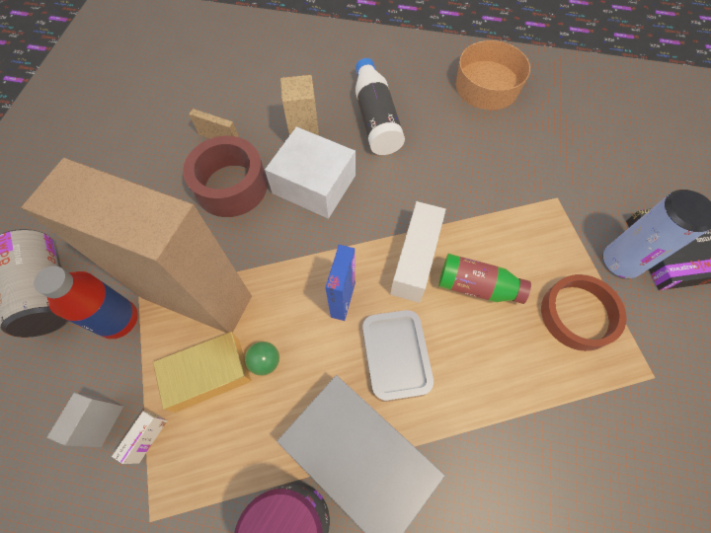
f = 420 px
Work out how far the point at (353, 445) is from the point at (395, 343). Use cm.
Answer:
13.2
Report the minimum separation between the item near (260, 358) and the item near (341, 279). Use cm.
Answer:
7.6
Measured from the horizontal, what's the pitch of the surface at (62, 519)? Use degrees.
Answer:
0
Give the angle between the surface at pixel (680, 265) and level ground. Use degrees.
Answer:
0
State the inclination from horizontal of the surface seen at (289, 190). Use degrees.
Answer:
90
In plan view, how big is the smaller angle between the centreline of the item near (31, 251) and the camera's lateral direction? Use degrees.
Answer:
64
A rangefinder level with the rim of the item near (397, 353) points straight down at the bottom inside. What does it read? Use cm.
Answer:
1.0
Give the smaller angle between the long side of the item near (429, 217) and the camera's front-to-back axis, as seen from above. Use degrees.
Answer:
17
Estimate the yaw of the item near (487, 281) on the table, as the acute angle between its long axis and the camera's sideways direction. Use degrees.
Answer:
17
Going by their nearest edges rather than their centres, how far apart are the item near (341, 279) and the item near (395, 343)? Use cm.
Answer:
2.4
